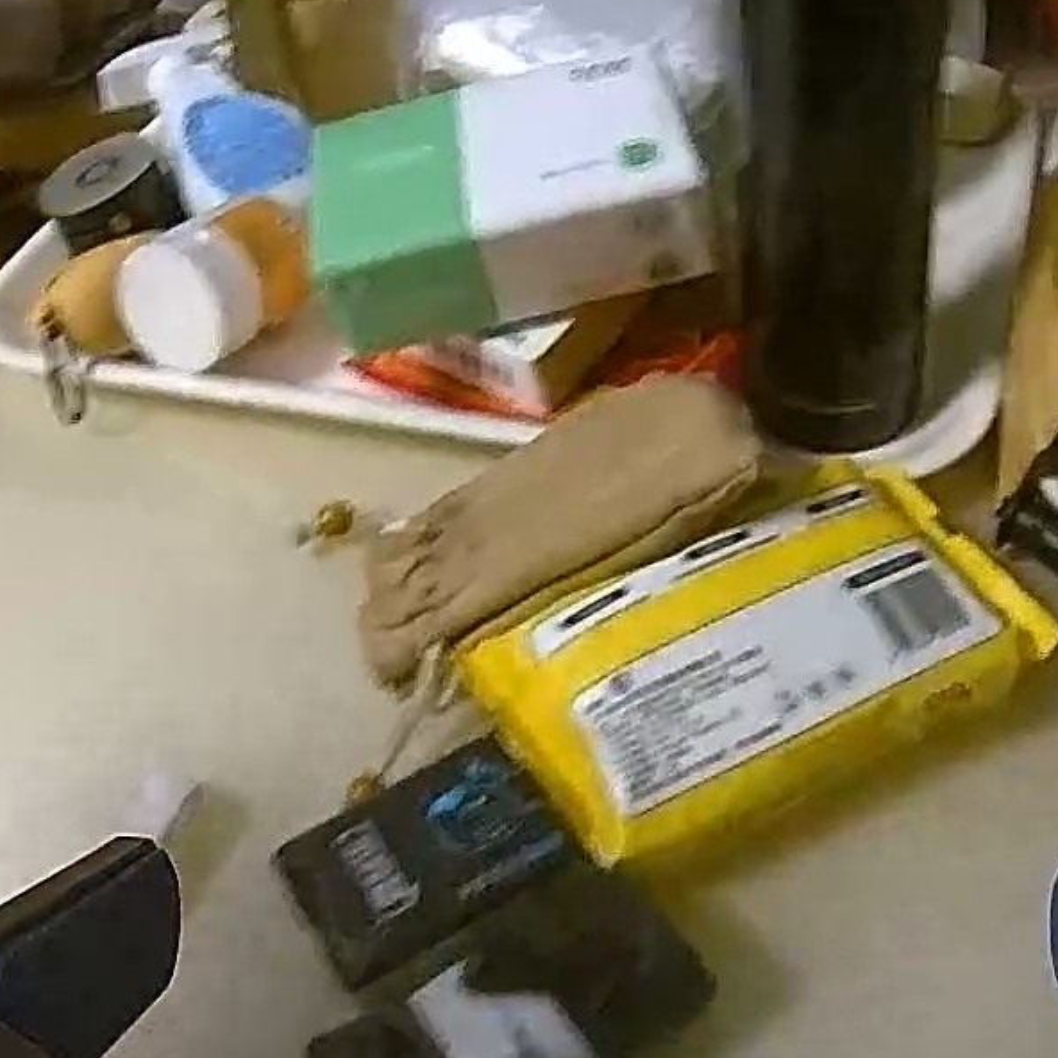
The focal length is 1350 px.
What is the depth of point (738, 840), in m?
0.35
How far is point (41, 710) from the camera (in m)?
0.41
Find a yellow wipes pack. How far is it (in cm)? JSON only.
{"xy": [724, 680], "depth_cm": 34.4}
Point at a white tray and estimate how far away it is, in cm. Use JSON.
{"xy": [297, 374], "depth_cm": 49.8}
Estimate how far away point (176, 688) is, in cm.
40.8
